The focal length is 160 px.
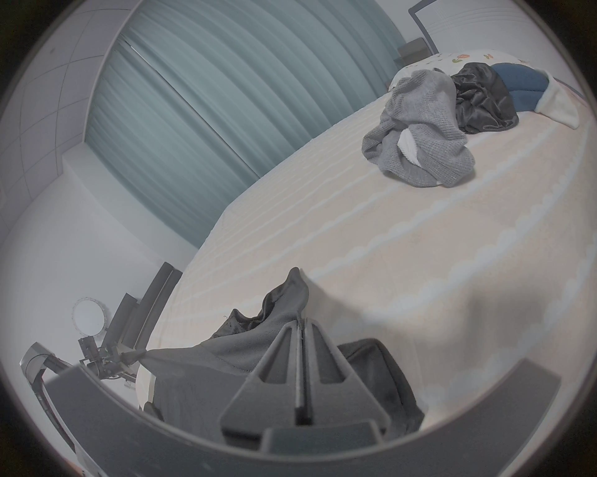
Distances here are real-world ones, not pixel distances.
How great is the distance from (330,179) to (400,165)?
0.187 metres

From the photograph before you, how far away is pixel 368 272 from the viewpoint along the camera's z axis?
0.521 feet

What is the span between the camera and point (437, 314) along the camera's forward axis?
0.307 feet

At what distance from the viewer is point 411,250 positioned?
0.141 m

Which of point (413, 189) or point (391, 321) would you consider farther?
point (413, 189)

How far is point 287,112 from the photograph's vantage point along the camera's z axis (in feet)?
3.465

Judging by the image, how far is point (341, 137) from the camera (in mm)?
560

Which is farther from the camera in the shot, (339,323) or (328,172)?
(328,172)

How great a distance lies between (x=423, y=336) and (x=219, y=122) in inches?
64.98

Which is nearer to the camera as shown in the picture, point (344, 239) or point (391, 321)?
point (391, 321)

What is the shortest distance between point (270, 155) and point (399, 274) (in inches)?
55.69

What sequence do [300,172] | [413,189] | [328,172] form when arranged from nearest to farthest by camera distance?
[413,189] < [328,172] < [300,172]

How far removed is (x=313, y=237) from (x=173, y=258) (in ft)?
7.665

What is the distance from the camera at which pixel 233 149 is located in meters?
1.254

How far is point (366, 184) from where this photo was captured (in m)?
0.256

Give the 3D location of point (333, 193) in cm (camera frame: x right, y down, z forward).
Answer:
(7.0, -9.1, 31.0)

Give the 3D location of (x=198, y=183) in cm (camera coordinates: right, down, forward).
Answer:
(-104.3, -57.8, 146.2)

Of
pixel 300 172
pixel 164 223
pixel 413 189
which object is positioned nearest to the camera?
pixel 413 189

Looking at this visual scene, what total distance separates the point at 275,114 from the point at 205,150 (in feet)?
2.349

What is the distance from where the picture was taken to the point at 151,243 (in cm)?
165.3

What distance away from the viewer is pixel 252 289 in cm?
28.0

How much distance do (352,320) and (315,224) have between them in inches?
6.87

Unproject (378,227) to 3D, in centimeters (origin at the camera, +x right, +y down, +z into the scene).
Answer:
(9.9, -1.3, 18.5)
